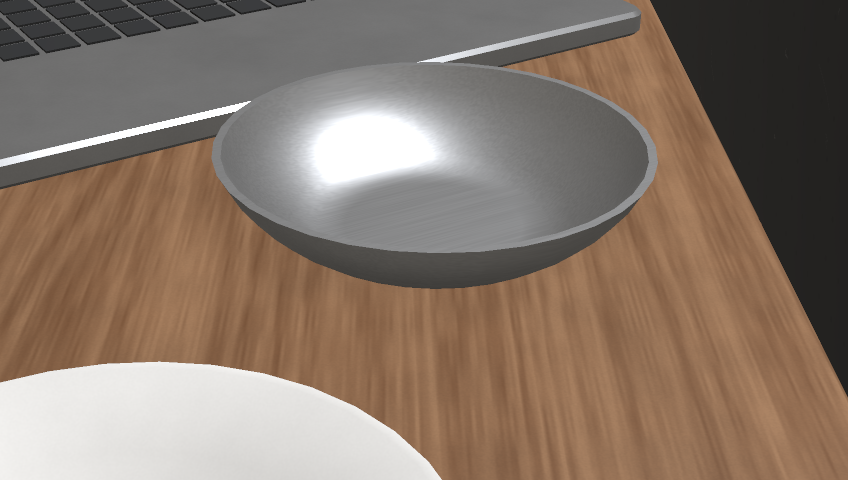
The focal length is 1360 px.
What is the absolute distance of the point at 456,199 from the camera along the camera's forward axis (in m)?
0.496

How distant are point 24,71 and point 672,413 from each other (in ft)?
1.080

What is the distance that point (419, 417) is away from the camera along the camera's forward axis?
1.269 feet

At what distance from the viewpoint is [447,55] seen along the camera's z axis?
1.970ft

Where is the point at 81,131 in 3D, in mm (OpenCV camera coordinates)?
(-132, -42, 526)

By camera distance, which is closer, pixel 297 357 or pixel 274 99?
pixel 297 357

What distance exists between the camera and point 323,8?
25.67 inches

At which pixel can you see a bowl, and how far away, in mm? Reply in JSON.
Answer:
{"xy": [434, 170], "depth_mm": 516}

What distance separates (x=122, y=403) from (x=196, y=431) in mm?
22

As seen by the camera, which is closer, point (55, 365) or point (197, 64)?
point (55, 365)

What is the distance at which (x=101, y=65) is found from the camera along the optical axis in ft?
1.920

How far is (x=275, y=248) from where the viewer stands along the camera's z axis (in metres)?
0.471

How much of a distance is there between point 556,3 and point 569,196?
0.660ft

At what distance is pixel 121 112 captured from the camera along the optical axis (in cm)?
54.2

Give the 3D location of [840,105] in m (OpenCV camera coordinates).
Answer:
(0.180, -0.058, 0.589)

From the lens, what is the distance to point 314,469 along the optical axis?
344mm

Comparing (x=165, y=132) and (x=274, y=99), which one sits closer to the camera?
(x=274, y=99)

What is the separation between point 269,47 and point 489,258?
0.238m
